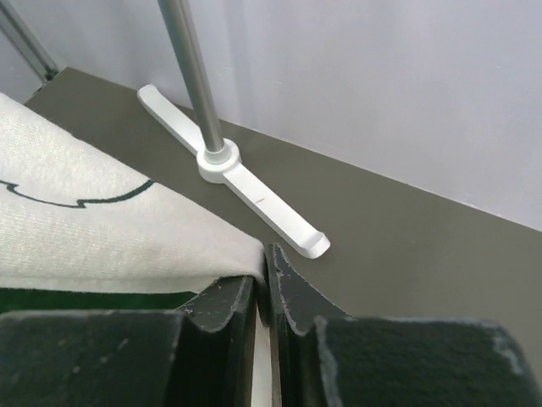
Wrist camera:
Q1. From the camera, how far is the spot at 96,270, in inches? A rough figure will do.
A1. Looks like 4 inches.

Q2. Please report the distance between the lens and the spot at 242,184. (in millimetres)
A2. Roughly 419 millimetres.

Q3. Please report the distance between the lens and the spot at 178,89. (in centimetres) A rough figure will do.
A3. Maybe 49 centimetres.

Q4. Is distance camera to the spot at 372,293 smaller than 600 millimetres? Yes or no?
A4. yes

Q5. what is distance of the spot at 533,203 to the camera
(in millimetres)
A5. The camera is 371 millimetres from the spot at 533,203.

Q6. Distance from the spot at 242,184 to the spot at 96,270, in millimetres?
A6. I get 330 millimetres.

